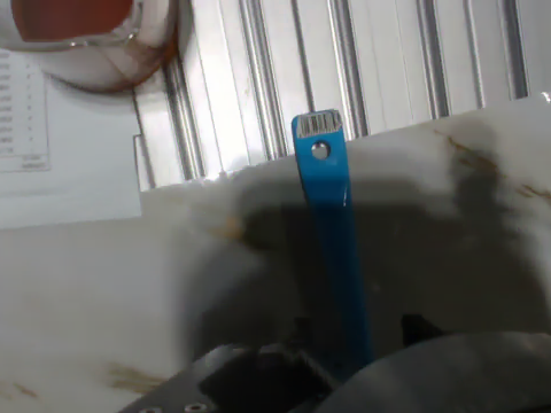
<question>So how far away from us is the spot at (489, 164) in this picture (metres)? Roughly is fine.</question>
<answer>Approximately 0.33 meters</answer>
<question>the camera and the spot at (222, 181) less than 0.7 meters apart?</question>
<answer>Yes</answer>
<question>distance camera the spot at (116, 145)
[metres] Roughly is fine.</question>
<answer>Approximately 0.31 meters</answer>
